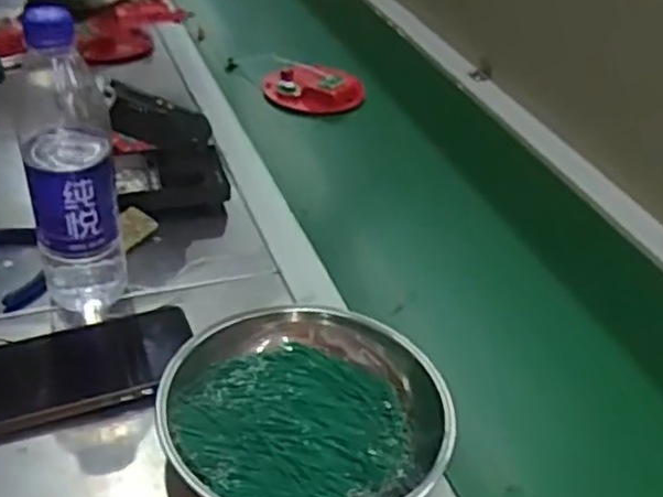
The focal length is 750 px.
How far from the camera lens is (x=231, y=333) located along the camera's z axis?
0.547 m

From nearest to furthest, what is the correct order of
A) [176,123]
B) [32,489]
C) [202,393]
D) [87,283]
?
[32,489] < [202,393] < [87,283] < [176,123]

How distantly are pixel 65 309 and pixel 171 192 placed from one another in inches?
6.55

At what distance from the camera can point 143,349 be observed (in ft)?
1.810

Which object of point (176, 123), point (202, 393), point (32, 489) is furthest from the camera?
point (176, 123)

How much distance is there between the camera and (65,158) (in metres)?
0.550

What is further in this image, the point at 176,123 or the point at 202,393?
the point at 176,123

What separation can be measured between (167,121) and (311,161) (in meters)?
0.296

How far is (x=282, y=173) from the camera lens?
1.011 metres

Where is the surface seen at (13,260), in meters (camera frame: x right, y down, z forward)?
(-0.278, 0.010, 0.645)

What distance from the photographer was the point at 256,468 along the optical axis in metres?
0.462

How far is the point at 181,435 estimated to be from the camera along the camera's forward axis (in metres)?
0.471

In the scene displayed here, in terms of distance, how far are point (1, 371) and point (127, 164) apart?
28.6 cm

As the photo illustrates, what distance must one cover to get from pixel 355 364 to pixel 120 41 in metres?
0.695

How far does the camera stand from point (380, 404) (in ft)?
1.721

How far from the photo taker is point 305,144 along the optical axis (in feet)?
3.124

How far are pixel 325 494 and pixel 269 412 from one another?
0.226 feet

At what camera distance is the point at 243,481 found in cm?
45.3

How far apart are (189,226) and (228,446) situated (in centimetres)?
30.8

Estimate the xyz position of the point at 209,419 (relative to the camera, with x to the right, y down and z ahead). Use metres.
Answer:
(-0.081, 0.113, 0.490)

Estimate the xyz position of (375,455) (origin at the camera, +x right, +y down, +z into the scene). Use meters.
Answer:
(0.028, 0.136, 0.489)

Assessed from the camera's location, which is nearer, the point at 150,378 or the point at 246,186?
the point at 150,378

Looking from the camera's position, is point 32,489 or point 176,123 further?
point 176,123
